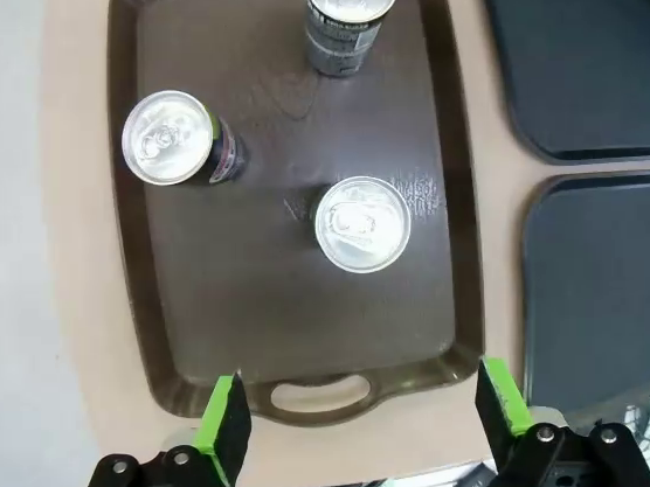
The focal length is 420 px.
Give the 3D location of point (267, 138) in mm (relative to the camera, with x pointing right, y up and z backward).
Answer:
(-47, 85, -330)

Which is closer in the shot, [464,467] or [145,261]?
[145,261]

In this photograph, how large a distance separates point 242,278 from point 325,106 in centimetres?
15.5

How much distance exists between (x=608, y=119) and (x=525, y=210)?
0.466 ft

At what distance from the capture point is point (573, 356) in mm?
372

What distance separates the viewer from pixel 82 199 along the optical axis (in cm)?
32.7

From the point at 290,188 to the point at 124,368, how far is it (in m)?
0.22

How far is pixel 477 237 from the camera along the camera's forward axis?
326 mm

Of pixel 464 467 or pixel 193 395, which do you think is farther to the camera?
pixel 464 467

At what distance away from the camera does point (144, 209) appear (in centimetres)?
32.8

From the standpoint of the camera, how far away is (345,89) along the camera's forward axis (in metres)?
0.33

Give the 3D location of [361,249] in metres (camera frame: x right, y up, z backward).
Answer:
(0.019, -0.003, -0.223)

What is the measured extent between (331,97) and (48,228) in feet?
0.90

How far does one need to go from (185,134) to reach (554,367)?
39.1 cm

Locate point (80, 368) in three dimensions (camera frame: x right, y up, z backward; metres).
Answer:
(-0.236, -0.116, -0.345)

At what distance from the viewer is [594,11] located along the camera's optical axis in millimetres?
335

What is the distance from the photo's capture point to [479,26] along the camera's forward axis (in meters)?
0.33

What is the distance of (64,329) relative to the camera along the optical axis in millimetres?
340

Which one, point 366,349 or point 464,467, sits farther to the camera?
point 464,467

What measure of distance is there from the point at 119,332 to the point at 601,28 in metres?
0.56

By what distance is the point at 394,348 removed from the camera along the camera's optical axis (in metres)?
0.36
